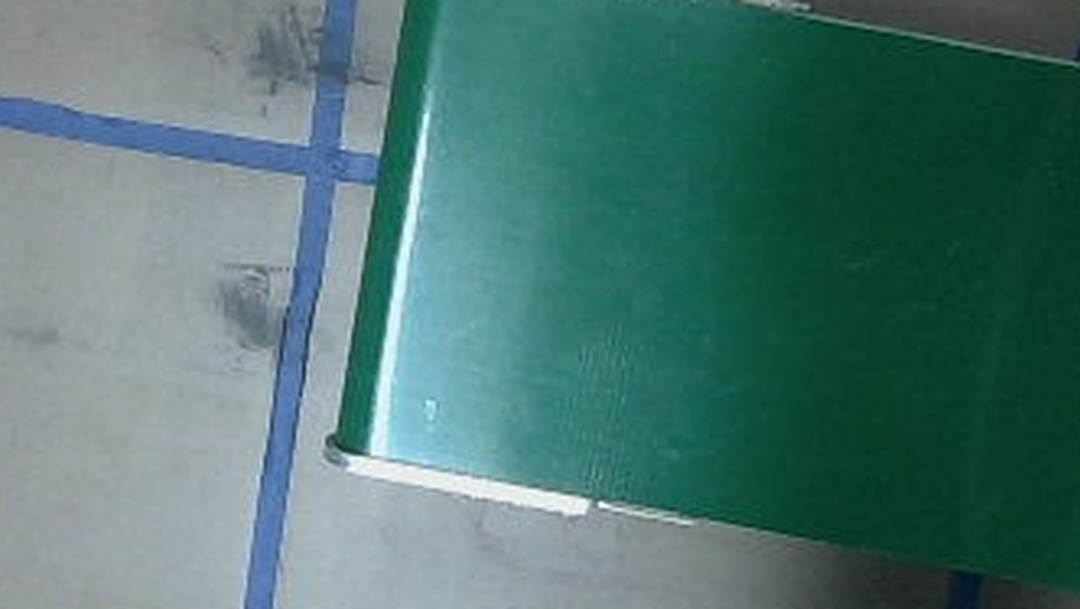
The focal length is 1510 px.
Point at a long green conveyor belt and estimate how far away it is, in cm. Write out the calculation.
Location: (1052, 324)
Opposite edges: (947, 563), (1036, 60)
Apparent span = √((1036 − 947)² + (563 − 60)²) = 511 px
Real span ≈ 14.5 cm
Distance from the camera = focal length × real span / apparent span = 1510 × 14.5 / 511 = 42.8 cm
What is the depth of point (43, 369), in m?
0.521
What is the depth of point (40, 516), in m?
0.531
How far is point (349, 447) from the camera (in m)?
0.447
